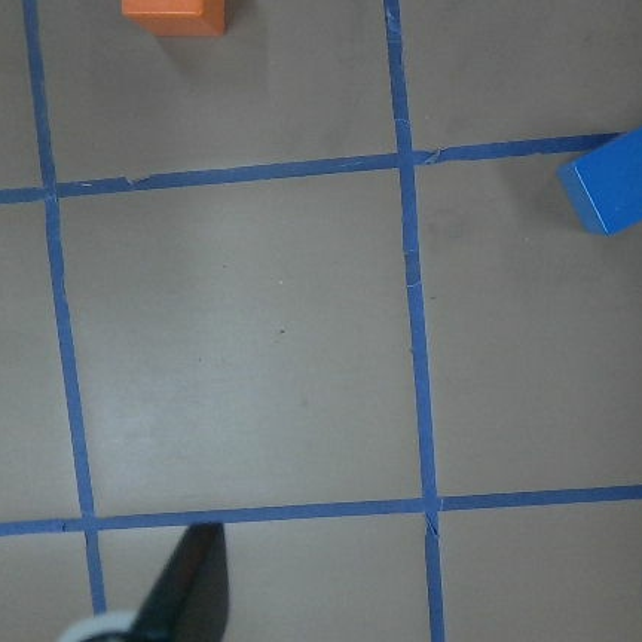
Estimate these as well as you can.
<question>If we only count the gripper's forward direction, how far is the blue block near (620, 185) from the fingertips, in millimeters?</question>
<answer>That'd be 255 millimeters.</answer>
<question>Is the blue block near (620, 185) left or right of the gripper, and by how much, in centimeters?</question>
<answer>Roughly 12.7 centimeters right for the blue block near (620, 185).</answer>
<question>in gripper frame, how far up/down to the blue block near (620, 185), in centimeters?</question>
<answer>For the arm to point straight at the blue block near (620, 185), its up/down shift in the gripper's frame is 8.9 centimeters up.</answer>
